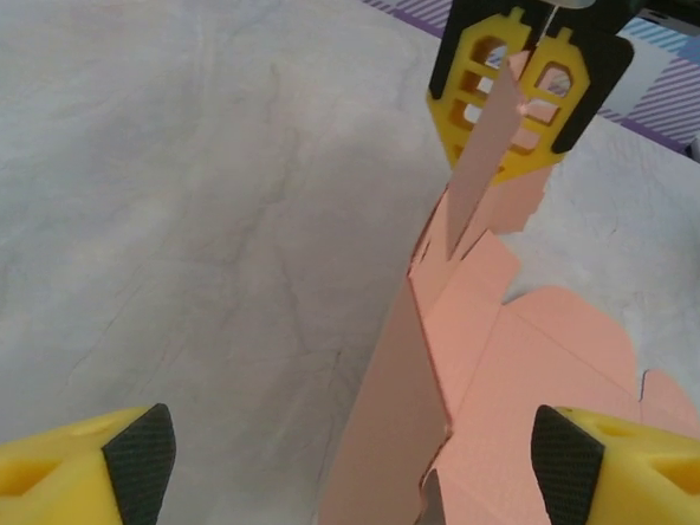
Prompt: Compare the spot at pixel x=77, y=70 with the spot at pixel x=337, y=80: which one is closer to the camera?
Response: The spot at pixel x=77, y=70

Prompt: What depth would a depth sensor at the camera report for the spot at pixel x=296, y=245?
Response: Around 29 centimetres

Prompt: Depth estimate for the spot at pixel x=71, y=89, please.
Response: Around 33 centimetres

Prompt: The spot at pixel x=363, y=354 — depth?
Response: Around 26 centimetres

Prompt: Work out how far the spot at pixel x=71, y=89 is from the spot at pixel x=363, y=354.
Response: Around 28 centimetres

